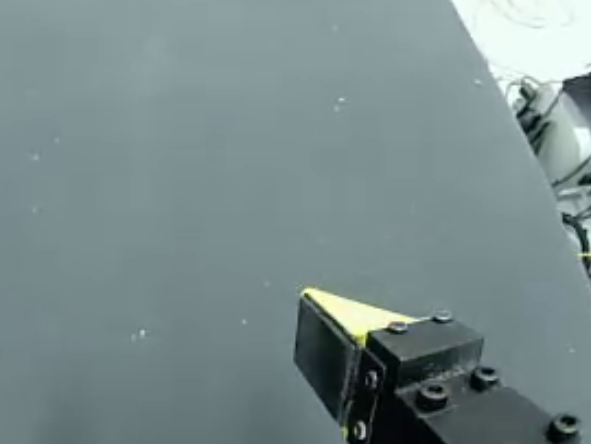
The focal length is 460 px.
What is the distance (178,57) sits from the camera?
33.9 centimetres

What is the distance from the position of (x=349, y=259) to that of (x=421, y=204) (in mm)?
65

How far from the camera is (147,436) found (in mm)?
221

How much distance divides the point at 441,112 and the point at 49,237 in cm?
29.5

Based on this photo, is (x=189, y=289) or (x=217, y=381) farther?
(x=189, y=289)

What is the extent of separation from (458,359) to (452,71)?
1.103 ft

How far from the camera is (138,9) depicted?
0.362 meters

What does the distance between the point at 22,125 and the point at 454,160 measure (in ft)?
1.050

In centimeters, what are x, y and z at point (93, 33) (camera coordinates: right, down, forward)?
(-16.8, -16.1, 34.3)

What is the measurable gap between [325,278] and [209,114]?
0.463 feet

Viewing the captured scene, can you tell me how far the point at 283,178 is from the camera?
302 millimetres

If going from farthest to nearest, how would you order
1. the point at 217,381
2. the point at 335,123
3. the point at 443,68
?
the point at 443,68 → the point at 335,123 → the point at 217,381

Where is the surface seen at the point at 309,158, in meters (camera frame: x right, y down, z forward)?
(0.010, -0.042, 0.311)

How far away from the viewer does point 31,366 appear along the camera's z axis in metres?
0.224

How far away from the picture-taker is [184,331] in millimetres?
249

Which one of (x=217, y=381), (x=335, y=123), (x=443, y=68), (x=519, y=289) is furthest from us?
(x=443, y=68)

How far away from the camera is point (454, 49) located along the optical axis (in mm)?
380

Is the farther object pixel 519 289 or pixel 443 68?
pixel 443 68

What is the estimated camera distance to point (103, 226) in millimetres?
269

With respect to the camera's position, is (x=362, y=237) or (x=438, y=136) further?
(x=438, y=136)

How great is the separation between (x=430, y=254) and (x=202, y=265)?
0.143 m

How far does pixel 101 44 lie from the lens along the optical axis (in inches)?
13.32

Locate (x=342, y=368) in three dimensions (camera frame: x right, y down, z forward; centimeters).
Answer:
(1.2, 3.1, 9.6)
